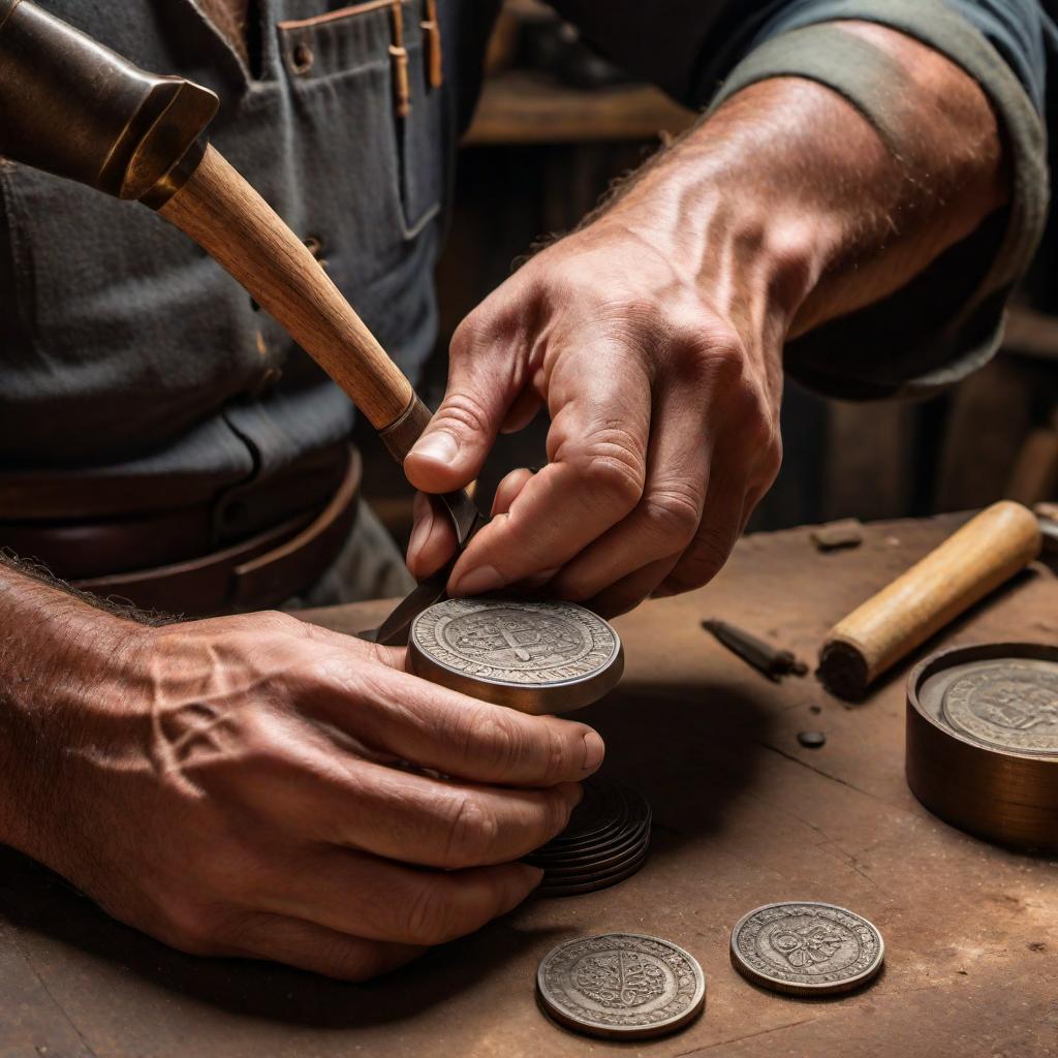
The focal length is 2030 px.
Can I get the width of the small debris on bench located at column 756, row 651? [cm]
~1 centimetre
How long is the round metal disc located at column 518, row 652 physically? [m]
~0.06 metres
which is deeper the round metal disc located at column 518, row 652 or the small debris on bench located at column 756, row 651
the small debris on bench
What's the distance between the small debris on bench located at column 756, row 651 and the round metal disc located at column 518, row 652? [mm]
~168 millimetres
